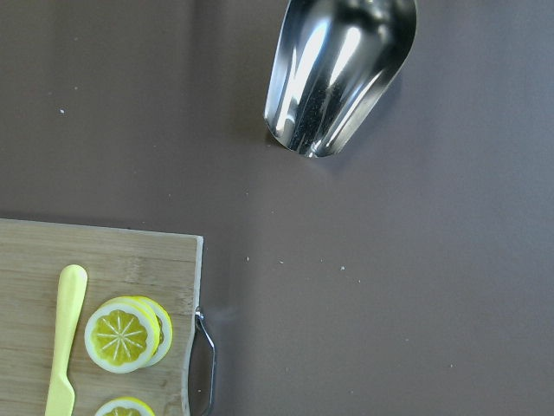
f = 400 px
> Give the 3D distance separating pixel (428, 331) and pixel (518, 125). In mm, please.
186
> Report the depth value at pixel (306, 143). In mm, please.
324
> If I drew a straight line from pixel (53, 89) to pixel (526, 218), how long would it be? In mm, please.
418
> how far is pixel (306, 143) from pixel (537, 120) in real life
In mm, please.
191
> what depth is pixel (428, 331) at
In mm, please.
338
